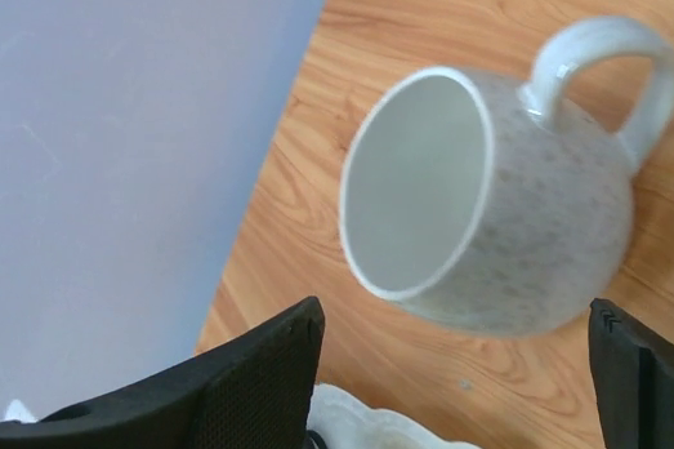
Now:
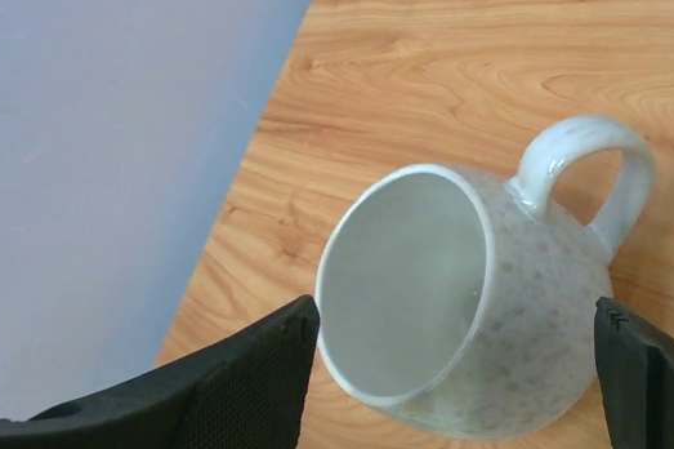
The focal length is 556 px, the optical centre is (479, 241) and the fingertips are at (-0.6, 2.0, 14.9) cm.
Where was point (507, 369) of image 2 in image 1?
[504, 275]
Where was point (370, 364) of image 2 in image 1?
[386, 259]
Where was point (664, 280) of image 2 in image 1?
out of view
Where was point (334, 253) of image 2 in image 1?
[357, 156]
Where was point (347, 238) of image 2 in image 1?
[369, 141]
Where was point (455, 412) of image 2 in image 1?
[457, 310]
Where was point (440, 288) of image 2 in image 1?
[457, 188]
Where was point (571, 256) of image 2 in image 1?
[582, 166]
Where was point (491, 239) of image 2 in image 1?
[493, 147]
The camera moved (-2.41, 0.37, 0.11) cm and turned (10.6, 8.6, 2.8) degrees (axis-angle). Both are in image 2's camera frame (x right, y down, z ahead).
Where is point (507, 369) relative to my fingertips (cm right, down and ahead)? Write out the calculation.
In image 1: (504, 275)
Lens distortion: small
With the camera's turn undone = (504, 275) rotated by (-10.6, -8.6, -2.8) degrees = (424, 382)
Parallax in x = 424 - 507 = -83 px
Pixels from centre = 424 - 479 = -55 px
Depth = (focal length * move right - pixels from centre * move ahead) / parallax = (556 * (-2.41) - (-55) * 0.11) / (-83) = (-1339.96 - (-6.05)) / (-83) = -1333.91 / (-83) = 16.1 cm
Right of the camera = (x - centre x) * depth / focal length = (507 - 479) * 16.1 / 556 = 0.8 cm
Down from the camera = (y - centre y) * depth / focal length = (369 - 241) * 16.1 / 556 = 3.7 cm
Offset = (right, down, depth) - fingertips = (0.8, 3.7, 16.1) - (-0.6, 2.0, 14.9) = (1.4, 1.7, 1.2) cm
If I closed now, would that point be between the fingertips? no
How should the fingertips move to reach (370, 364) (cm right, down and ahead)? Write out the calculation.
In image 1: (386, 259)
Lens distortion: small
With the camera's turn undone = (386, 259) rotated by (-10.6, -8.6, -2.8) degrees = (297, 374)
Parallax in x = 297 - 370 = -73 px
Pixels from centre = 297 - 479 = -182 px
Depth = (focal length * move right - pixels from centre * move ahead) / parallax = (556 * (-2.41) - (-182) * 0.11) / (-73) = (-1339.96 - (-20.02)) / (-73) = -1319.94 / (-73) = 18.1 cm
Right of the camera = (x - centre x) * depth / focal length = (370 - 479) * 18.1 / 556 = -3.5 cm
Down from the camera = (y - centre y) * depth / focal length = (364 - 241) * 18.1 / 556 = 4.0 cm
Offset = (right, down, depth) - fingertips = (-3.5, 4.0, 18.1) - (-0.6, 2.0, 14.9) = (-2.9, 2.0, 3.2) cm
If I closed now, would that point be between the fingertips? no
